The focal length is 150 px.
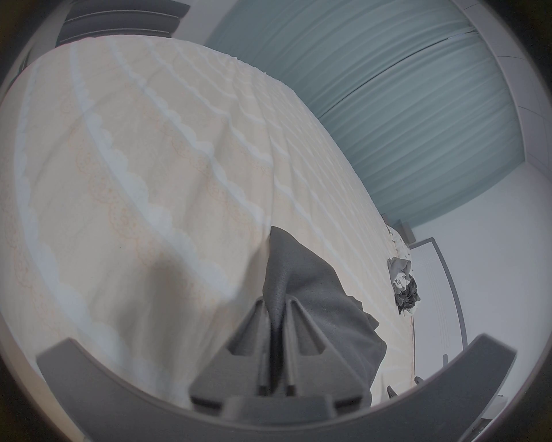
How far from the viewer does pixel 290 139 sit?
0.313 metres

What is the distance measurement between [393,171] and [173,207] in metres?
1.800

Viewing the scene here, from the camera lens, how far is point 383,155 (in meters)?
1.202

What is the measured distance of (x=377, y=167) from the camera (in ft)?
4.241

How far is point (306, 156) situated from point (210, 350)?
0.372 m

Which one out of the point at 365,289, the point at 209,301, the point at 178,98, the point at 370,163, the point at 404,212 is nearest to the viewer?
the point at 209,301

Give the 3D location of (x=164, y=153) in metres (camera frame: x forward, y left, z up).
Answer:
(0.099, 0.091, 0.056)

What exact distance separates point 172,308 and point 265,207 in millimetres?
123

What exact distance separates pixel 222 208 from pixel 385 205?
1.922 metres

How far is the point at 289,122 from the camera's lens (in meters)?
0.374

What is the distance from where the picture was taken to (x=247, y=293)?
0.360ft

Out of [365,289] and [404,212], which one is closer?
[365,289]

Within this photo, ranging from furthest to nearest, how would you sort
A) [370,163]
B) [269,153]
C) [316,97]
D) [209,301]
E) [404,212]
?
[404,212], [370,163], [316,97], [269,153], [209,301]

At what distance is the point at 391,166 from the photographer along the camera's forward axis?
4.029ft

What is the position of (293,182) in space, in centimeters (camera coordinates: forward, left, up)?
(23.2, -3.0, 6.2)

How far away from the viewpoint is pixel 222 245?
0.363 feet

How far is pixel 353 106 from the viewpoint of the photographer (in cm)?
105.1

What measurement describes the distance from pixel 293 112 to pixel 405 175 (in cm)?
147.8

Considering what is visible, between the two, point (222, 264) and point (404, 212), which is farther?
point (404, 212)

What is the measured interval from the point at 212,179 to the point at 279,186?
9.6 cm

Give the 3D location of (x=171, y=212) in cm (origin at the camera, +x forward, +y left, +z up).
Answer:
(9.0, 7.1, 0.6)

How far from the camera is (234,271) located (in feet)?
0.359

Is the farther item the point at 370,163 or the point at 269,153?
the point at 370,163
